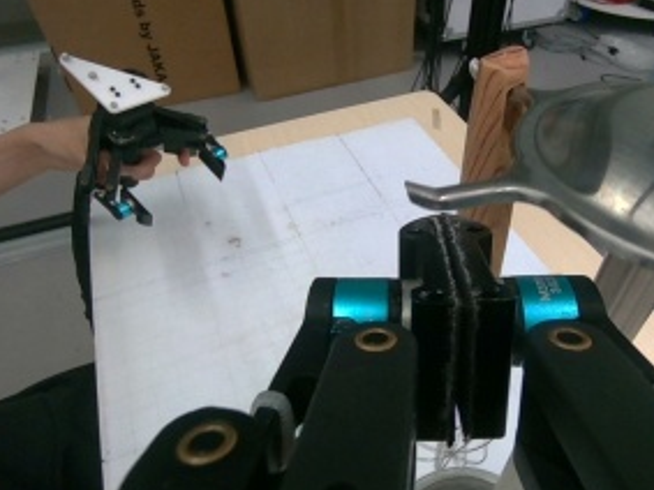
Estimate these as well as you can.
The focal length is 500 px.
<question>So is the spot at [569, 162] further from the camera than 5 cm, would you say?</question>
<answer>Yes</answer>
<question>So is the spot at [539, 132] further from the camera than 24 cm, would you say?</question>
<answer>No</answer>
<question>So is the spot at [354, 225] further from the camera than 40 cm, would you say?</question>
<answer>Yes</answer>
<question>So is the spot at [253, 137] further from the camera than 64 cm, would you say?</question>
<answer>Yes</answer>
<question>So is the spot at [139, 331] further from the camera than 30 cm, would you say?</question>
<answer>Yes</answer>
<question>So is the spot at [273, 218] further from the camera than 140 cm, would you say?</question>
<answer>No</answer>
